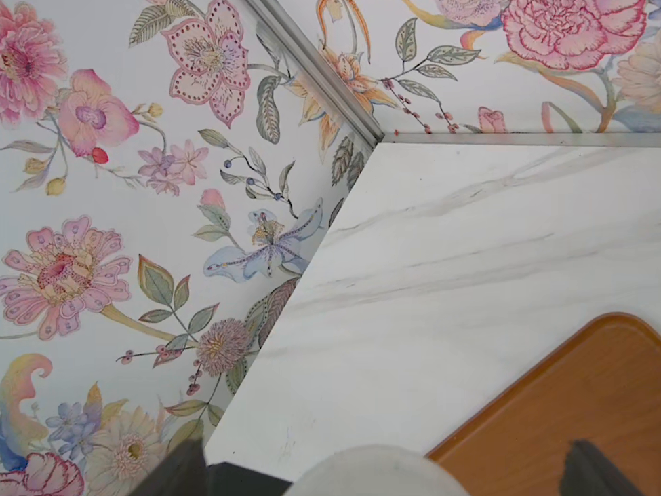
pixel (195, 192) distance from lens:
0.748 meters.
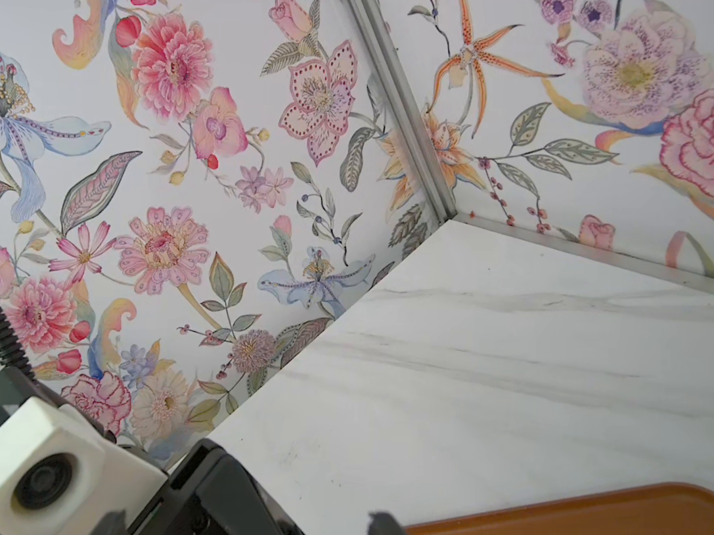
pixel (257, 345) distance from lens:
0.830 meters.
